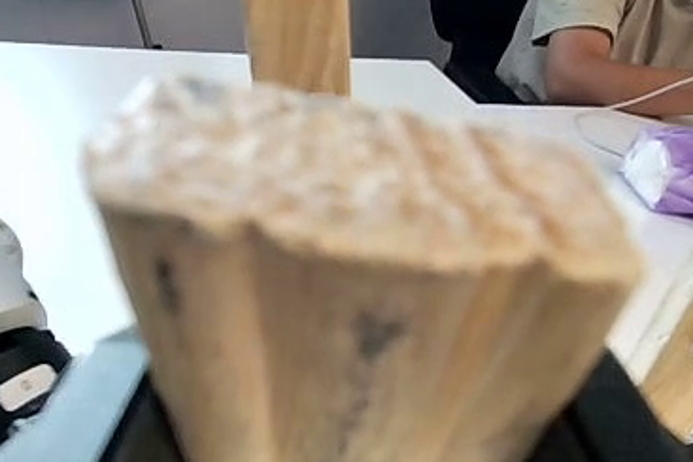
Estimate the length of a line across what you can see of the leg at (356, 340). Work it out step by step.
True size: about 5.4 cm
Endpoints: (169, 413), (630, 234)
Apparent size = sqrt((630 - 169)^2 + (413 - 234)^2) = 495 px
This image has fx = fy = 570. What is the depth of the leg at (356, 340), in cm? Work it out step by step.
Distance from the camera = focal length * true size / apparent size = 570 * 5.4 / 495 = 6.2 cm
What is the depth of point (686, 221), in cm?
55.9
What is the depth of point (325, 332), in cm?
5.8
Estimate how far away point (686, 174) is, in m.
0.564
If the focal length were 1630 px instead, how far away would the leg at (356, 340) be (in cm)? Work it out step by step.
Distance from the camera = focal length * true size / apparent size = 1630 * 5.4 / 495 = 17.8 cm
